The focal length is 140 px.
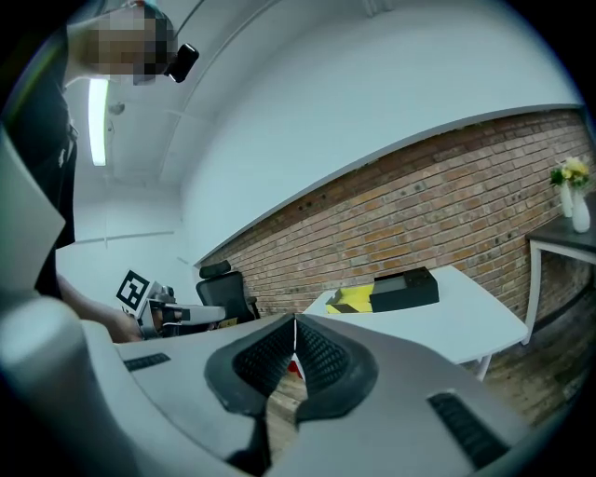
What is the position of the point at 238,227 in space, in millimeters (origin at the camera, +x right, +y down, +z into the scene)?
(-541, -141, 1208)

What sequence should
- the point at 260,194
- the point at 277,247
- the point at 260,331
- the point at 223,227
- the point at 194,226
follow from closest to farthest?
the point at 260,331 < the point at 260,194 < the point at 277,247 < the point at 223,227 < the point at 194,226

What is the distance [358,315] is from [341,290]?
0.249 metres

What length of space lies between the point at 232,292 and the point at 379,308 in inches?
54.07

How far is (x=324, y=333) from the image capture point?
7.5cm

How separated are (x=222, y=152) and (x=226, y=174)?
33.2 centimetres

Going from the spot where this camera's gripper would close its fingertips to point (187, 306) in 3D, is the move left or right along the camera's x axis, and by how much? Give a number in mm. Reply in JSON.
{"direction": "left", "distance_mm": 175}

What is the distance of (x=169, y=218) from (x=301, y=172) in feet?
8.707

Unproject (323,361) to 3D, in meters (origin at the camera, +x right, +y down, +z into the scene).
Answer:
(0.015, 0.072, 0.072)

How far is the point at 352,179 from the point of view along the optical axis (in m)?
0.784

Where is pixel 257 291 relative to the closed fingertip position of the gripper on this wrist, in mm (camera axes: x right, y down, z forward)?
(-419, 436, 1271)

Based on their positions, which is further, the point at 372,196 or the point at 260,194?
the point at 260,194

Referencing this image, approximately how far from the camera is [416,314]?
0.355 meters

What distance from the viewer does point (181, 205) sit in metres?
2.231

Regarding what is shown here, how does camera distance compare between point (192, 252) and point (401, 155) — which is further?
point (192, 252)

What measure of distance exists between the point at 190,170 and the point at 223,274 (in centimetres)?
191.8

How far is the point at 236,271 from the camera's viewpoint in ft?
4.887

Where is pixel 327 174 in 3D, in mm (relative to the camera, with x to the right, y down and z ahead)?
(158, -383, 730)

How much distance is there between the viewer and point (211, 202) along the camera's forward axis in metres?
1.475

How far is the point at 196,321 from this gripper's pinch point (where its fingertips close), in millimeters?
189

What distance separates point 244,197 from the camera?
3.703 ft

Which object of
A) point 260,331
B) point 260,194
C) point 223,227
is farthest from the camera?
point 223,227

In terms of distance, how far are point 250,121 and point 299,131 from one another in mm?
642

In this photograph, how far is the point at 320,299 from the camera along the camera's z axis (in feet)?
2.740

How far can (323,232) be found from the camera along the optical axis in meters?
0.928

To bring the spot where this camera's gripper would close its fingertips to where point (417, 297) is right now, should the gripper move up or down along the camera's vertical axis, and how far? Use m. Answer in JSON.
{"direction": "down", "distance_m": 0.135}

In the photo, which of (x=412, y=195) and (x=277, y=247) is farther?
(x=277, y=247)
